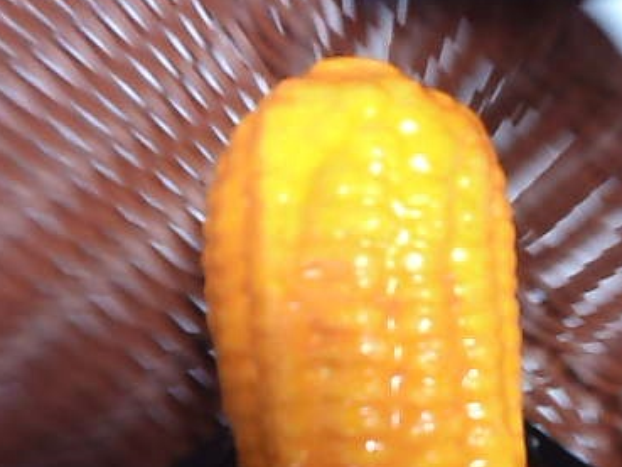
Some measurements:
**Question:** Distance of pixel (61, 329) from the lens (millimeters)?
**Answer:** About 166 millimeters

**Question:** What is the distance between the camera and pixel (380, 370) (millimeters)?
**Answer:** About 100 millimeters

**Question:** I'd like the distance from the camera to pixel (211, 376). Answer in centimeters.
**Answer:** About 17.3 centimeters

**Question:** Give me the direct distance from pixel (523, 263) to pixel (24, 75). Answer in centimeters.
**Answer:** About 13.2 centimeters

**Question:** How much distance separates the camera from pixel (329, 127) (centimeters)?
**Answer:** About 10.9 centimeters

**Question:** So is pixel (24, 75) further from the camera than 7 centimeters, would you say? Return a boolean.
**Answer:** True

